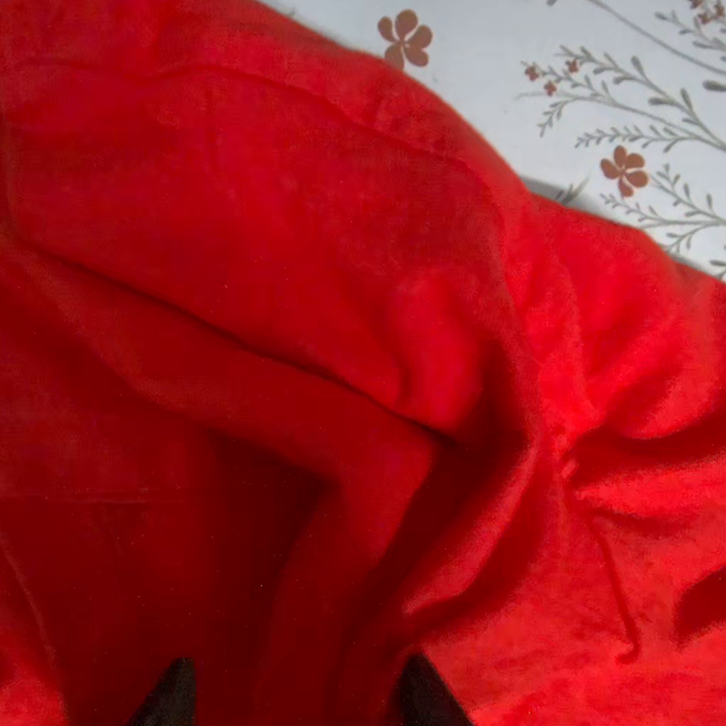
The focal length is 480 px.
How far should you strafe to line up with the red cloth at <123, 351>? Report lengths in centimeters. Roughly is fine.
left: 4
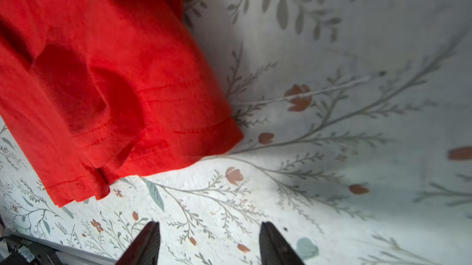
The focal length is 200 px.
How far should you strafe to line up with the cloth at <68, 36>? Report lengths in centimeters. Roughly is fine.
left: 9
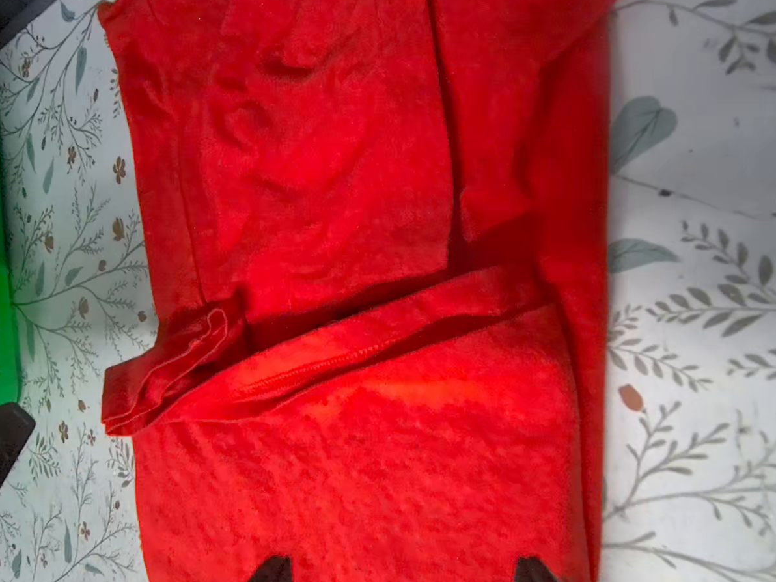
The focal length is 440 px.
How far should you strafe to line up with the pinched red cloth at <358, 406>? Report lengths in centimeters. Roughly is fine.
left: 2
